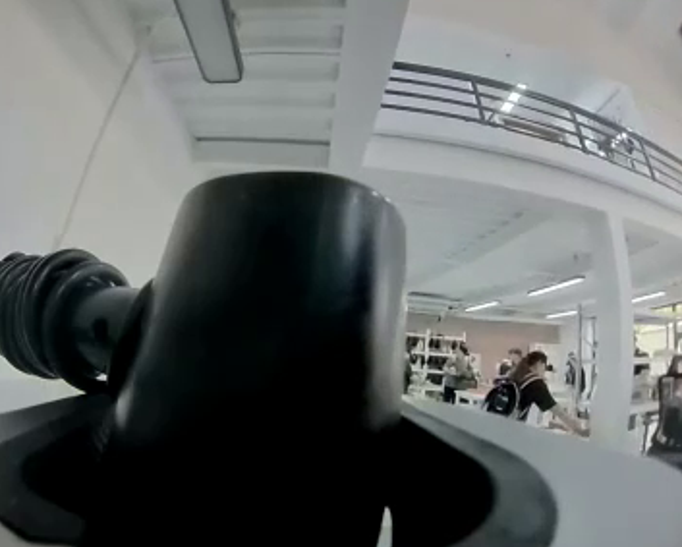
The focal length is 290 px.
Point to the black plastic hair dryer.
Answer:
(254,389)

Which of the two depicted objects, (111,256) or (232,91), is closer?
(111,256)

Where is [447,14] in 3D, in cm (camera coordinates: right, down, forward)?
(137.6, -279.3, 266.6)

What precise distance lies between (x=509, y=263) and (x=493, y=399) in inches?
106.71

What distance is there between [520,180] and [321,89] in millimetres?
1715

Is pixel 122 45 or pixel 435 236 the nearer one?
pixel 122 45

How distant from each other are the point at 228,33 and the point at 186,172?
1407mm

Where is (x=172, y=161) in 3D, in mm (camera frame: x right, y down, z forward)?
(-1172, -822, 1768)

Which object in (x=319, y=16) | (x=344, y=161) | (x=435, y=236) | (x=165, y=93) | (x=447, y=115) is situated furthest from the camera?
(x=435, y=236)

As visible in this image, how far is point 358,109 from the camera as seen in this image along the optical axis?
1.59 metres

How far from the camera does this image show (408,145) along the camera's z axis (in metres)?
2.18

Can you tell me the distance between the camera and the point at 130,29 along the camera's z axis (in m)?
0.98

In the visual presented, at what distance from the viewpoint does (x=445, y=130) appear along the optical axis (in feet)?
7.10

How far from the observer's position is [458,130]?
85.83 inches

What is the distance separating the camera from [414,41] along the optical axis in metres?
2.71

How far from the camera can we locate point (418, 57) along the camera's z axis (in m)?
2.70

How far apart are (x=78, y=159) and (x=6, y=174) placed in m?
0.38

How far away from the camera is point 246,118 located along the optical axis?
1900 millimetres
